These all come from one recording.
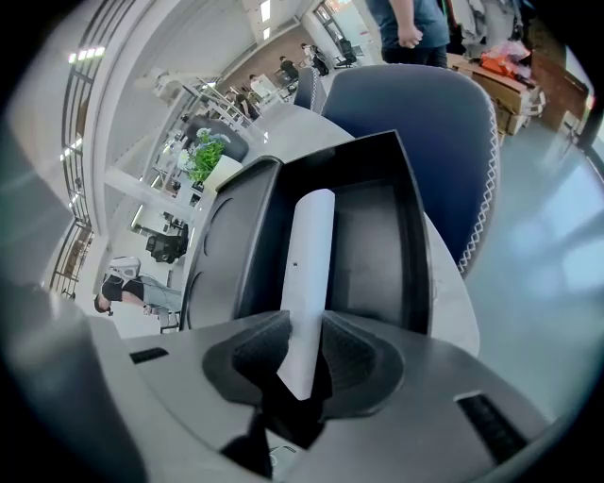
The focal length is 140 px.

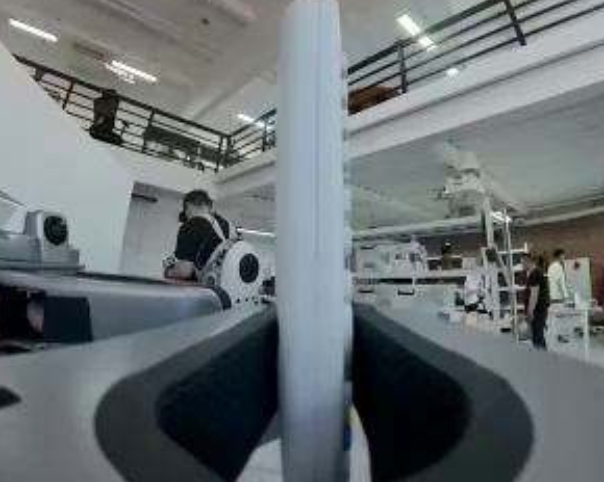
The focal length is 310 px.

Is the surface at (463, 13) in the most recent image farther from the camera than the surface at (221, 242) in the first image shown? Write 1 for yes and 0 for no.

1

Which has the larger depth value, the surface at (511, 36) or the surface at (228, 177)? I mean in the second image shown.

The surface at (228, 177)

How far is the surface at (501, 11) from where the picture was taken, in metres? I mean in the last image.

Approx. 2.209 m

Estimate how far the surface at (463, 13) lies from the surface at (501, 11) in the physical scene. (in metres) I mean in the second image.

Approx. 0.420 m

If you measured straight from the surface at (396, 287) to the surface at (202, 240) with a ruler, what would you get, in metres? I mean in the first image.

Approx. 0.262 m

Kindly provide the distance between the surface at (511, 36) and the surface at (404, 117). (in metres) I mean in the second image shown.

Approx. 1.350 m

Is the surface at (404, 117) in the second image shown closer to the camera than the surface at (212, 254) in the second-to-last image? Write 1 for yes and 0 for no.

0

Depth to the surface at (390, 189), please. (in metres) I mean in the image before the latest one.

Approx. 0.142 m

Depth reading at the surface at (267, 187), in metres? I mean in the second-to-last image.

Approx. 0.140 m

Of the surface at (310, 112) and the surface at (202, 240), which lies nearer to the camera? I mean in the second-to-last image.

The surface at (202, 240)

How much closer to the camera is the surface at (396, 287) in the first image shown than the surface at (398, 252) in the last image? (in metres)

2.837 m

